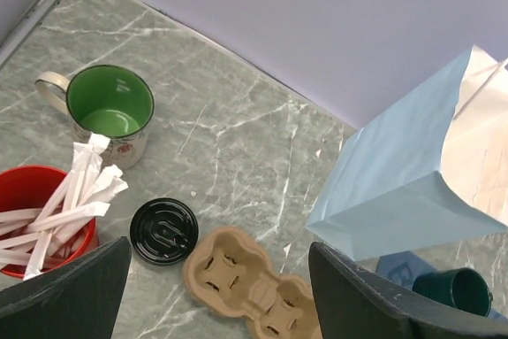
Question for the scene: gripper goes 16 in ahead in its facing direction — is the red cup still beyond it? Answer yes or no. no
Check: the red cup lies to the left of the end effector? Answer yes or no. yes
